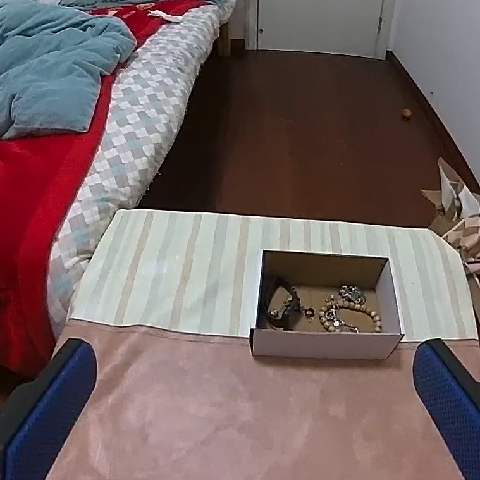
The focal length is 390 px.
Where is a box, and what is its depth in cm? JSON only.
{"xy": [318, 277], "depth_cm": 53.1}
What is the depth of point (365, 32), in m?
2.20
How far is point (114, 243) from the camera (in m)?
0.59
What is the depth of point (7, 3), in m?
0.99
